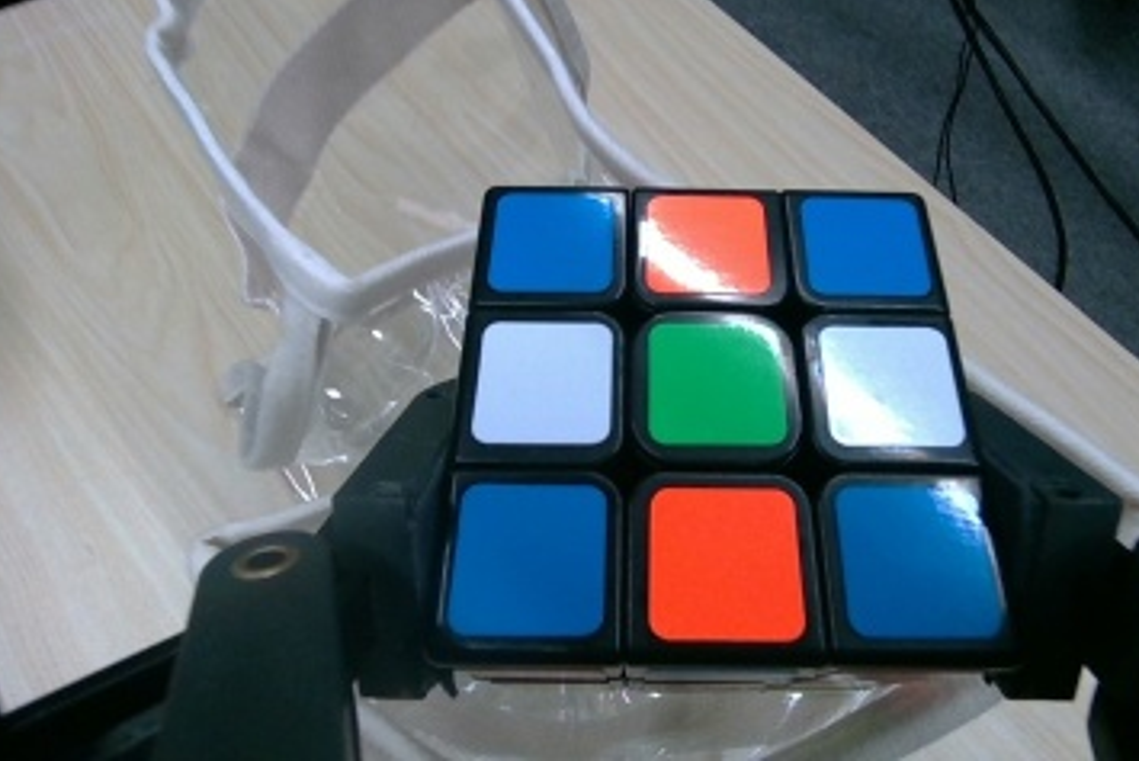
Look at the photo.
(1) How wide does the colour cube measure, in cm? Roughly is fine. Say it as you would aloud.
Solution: six centimetres
